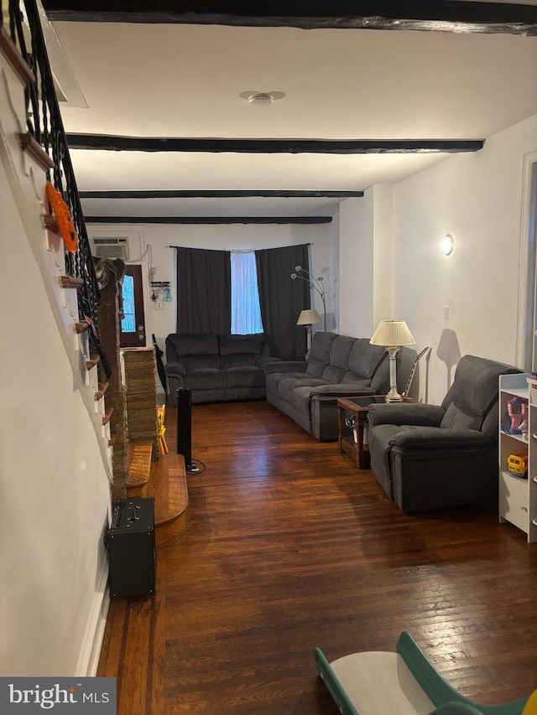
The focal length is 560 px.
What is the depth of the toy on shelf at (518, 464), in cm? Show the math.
Edge pixels: (521, 451), (521, 477)
Physical span: about 15.2 cm
Apparent span = 477 - 451 = 26 px
Distance from the camera = focal length * physical span / apparent span = 560 * 15.2 / 26 = 327.4 cm
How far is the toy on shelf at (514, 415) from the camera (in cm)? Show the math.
Edge pixels: (514, 396), (514, 435)
Physical span: about 23.2 cm
Apparent span = 435 - 396 = 39 px
Distance from the camera = focal length * physical span / apparent span = 560 * 23.2 / 39 = 333.1 cm
